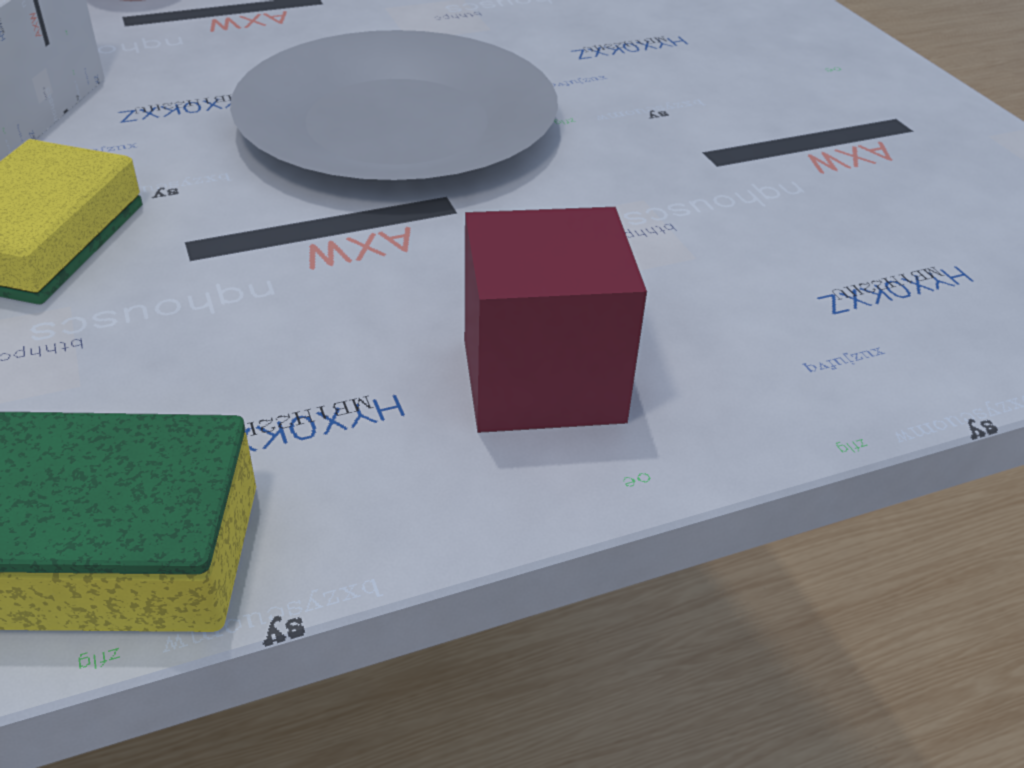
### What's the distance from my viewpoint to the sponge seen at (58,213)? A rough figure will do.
46 cm

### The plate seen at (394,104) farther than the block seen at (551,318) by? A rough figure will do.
23 cm

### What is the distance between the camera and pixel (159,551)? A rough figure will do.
31 cm

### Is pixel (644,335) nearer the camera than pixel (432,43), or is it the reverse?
Pixel (644,335)

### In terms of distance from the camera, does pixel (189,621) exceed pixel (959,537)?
Nope

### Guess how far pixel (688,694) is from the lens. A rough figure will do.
116 cm

